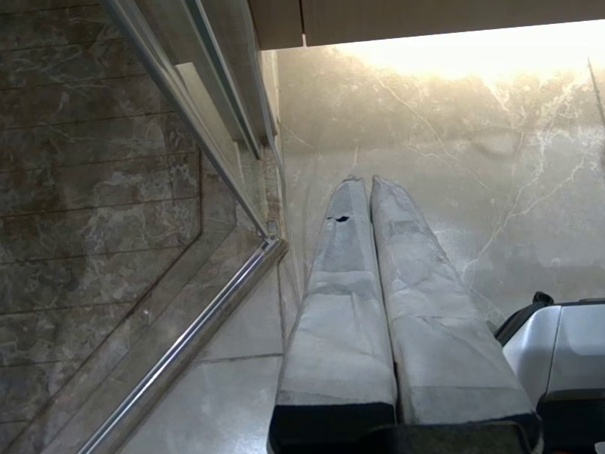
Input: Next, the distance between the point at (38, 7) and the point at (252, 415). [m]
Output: 0.777
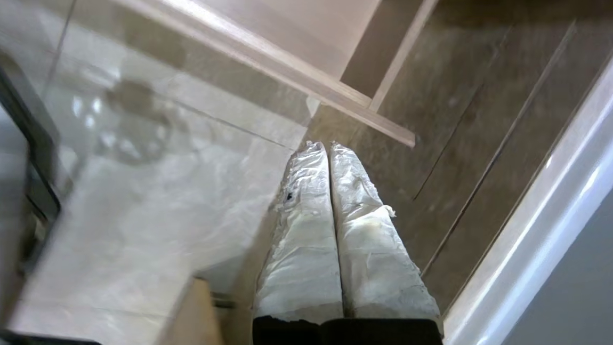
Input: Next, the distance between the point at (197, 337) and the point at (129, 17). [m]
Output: 0.746
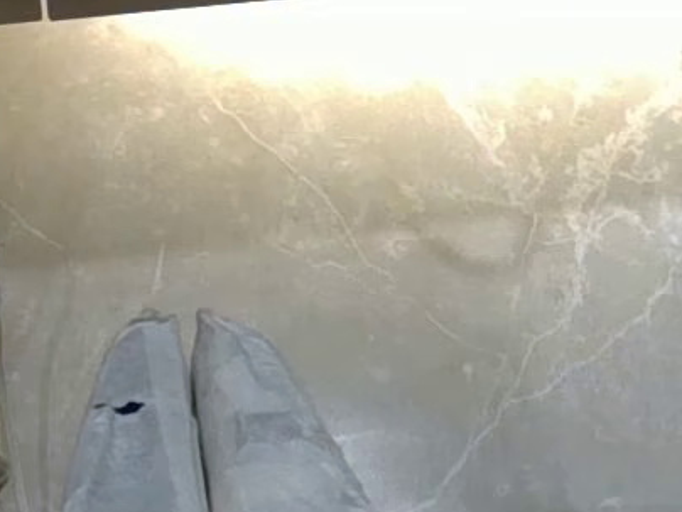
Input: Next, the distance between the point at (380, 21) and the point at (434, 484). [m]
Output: 0.364
